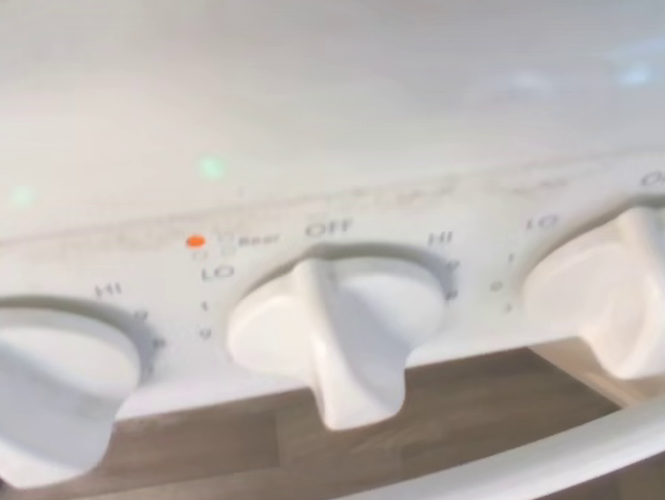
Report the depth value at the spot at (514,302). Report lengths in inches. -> 8.3 in
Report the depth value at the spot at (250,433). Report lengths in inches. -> 40.7 in
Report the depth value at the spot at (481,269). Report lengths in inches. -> 7.6 in
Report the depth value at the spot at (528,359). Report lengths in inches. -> 41.9 in
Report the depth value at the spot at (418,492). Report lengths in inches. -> 11.0 in
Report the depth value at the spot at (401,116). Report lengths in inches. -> 5.7 in
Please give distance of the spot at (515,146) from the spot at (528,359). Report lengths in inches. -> 37.2 in
